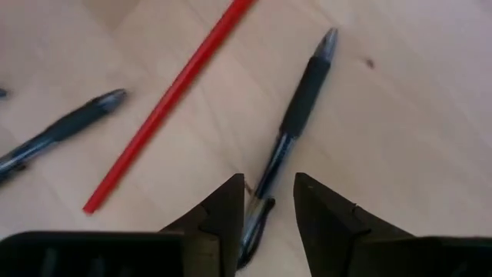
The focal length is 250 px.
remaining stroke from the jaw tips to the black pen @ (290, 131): 0.6 inches
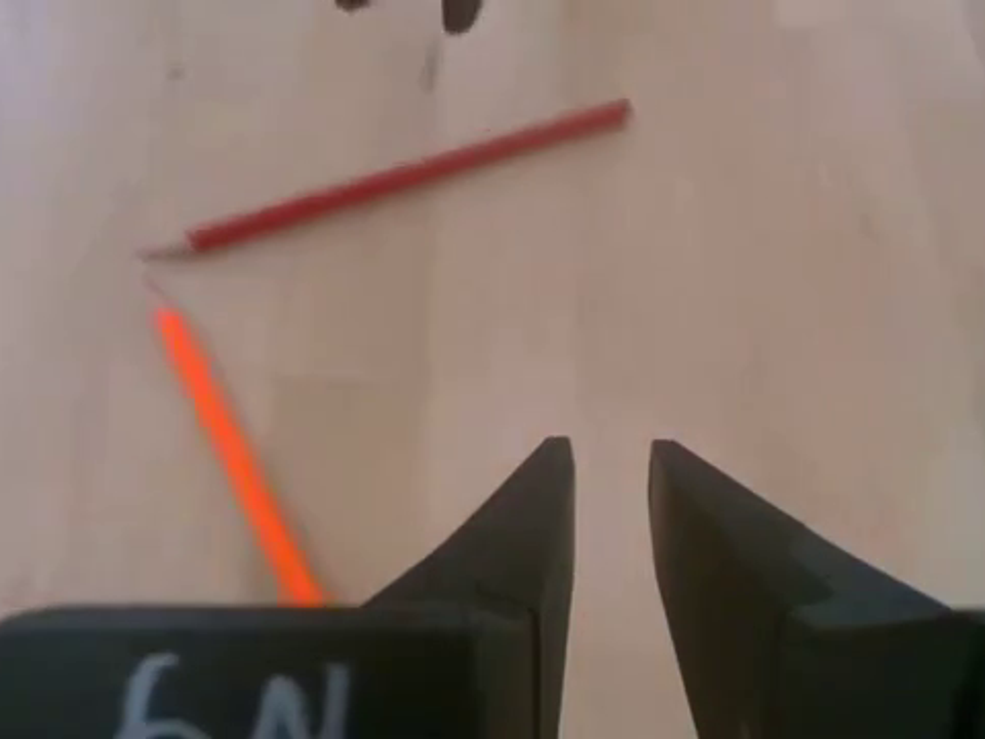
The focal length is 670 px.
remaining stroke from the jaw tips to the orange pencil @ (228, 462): 2.8 inches
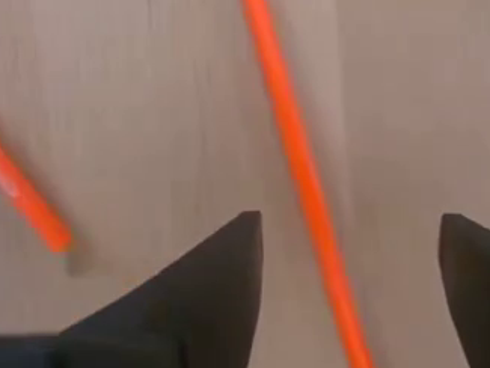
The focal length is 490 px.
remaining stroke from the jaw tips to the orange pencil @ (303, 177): 2.2 inches
